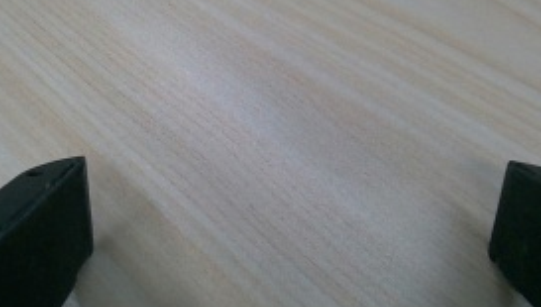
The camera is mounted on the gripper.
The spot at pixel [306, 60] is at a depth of 123 millimeters.
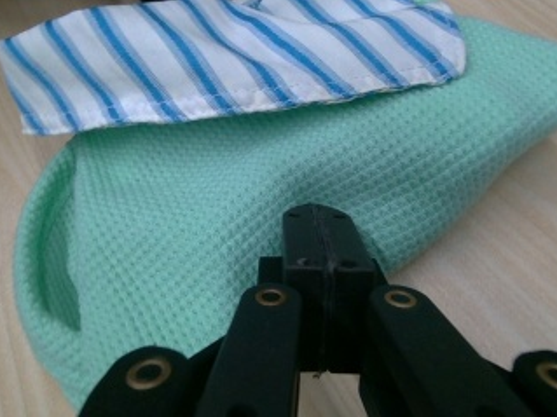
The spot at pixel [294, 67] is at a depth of 124 millimeters.
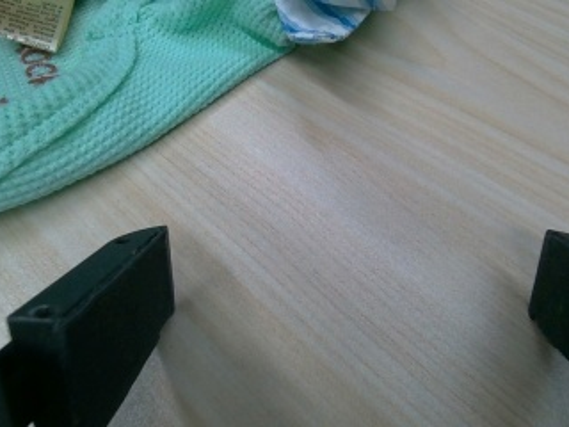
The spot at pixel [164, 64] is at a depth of 136 millimeters.
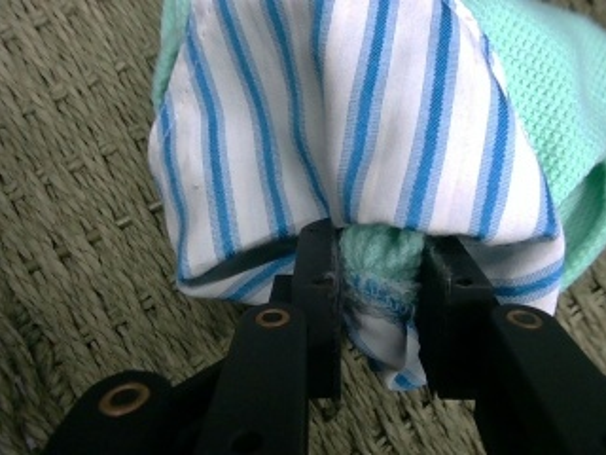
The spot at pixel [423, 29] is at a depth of 79 millimeters.
